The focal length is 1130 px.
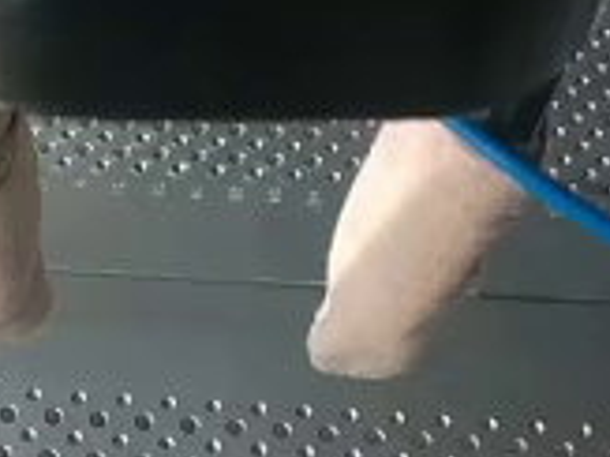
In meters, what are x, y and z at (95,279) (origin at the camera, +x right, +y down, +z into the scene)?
(-0.099, 0.024, 0.535)

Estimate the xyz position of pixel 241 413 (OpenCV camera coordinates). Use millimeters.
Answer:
(-28, 81, 500)

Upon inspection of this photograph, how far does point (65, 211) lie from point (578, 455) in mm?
261

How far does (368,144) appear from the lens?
61.1cm

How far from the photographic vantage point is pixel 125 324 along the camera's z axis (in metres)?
0.522

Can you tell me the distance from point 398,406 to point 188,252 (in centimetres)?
12.3

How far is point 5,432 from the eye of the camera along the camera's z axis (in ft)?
1.569

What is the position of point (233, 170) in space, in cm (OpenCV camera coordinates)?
(-3.6, -3.0, 58.9)

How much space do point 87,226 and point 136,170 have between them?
45 millimetres

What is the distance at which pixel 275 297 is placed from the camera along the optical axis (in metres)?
0.543

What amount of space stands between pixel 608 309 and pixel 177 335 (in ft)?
0.666

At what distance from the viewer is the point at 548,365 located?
53.8cm

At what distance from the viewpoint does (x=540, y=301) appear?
22.12 inches

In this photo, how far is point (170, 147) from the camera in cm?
59.4

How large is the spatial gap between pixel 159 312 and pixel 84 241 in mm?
56

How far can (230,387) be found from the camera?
508mm

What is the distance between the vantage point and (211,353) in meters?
0.518
